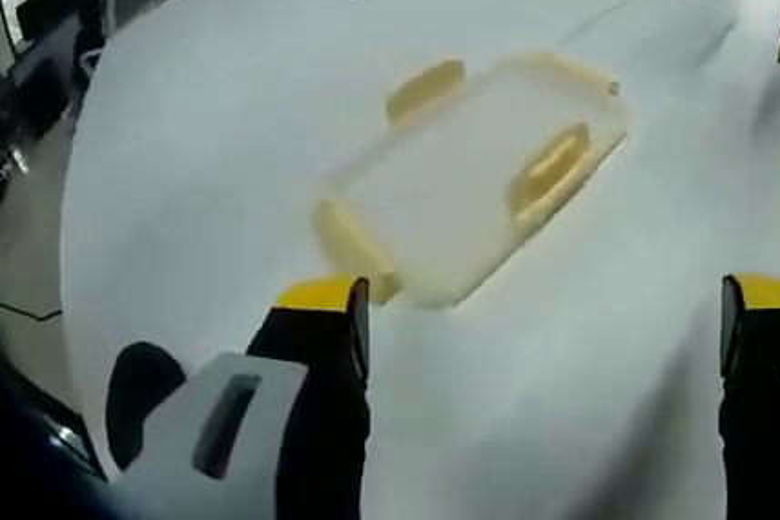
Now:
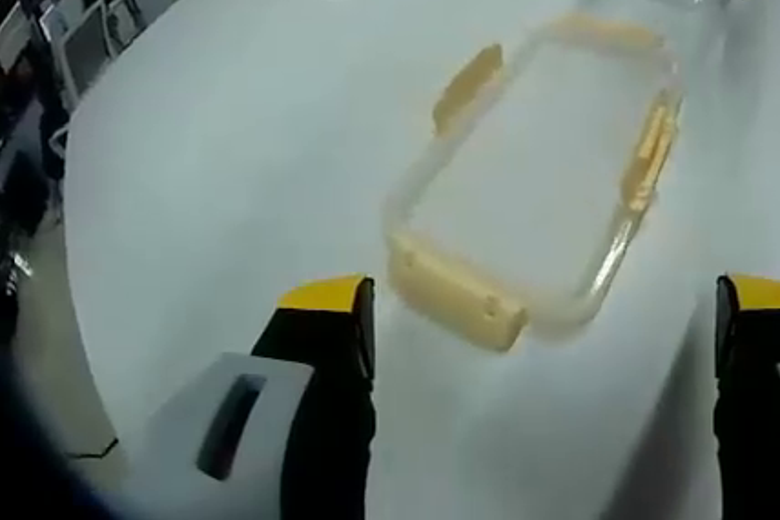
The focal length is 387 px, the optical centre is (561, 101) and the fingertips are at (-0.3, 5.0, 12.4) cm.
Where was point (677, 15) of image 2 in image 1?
[649, 66]
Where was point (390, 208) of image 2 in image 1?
[329, 182]
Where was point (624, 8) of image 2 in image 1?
[599, 51]
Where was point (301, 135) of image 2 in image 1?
[290, 106]
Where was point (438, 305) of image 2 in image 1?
[341, 258]
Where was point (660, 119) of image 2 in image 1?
[568, 148]
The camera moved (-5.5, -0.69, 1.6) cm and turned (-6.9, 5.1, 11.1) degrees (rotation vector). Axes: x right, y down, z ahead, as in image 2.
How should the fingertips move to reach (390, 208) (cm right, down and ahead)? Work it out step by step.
In image 1: (329, 182)
Lens distortion: too large to triangulate
Depth by eye ~ 17.4 cm
Right of the camera ~ -8.5 cm
Down from the camera ~ 5.3 cm
From the fingertips = (right, down, depth) - fingertips = (-8.5, 5.3, 17.4) - (-0.3, 5.0, 12.4) = (-8.2, 0.3, 5.0) cm
Between the fingers? no
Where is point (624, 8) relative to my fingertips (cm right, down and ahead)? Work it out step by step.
In image 1: (599, 51)
Lens distortion: small
Without the rotation = (599, 51) rotated by (6.9, -5.1, -11.1) degrees = (550, 0)
Parallax in x = 550 - 624 = -74 px
Pixels from centre = 550 - 561 = -11 px
Depth = (focal length * move right - pixels from centre * move ahead) / parallax = (387 * (-5.5) - (-11) * 1.6) / (-74) = (-2128.5 - (-17.6)) / (-74) = -2110.9 / (-74) = 28.5 cm
Right of the camera ~ 4.8 cm
Down from the camera ~ -7.1 cm
From the fingertips = (right, down, depth) - fingertips = (4.8, -7.1, 28.5) - (-0.3, 5.0, 12.4) = (5.1, -12.1, 16.1) cm
Between the fingers? no
